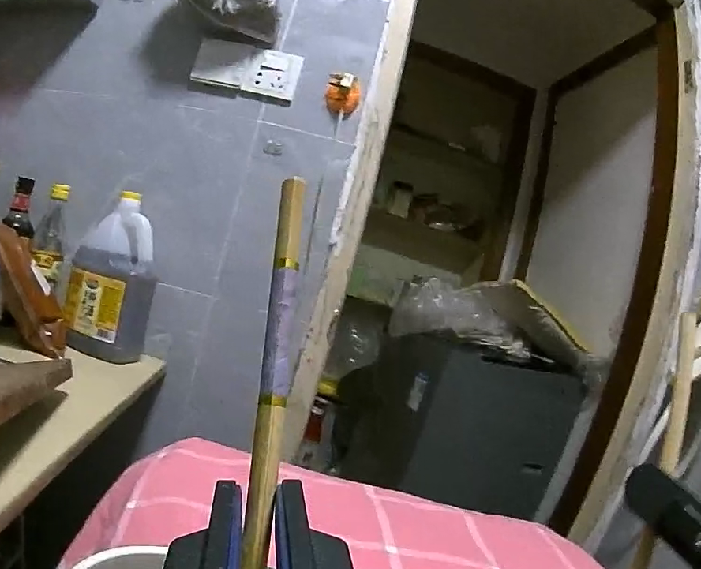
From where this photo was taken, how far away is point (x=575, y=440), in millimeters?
1260

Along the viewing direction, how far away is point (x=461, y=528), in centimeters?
42.8

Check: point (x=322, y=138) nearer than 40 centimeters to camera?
no

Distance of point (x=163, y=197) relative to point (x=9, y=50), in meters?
0.459

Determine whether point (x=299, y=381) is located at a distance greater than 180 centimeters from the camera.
no

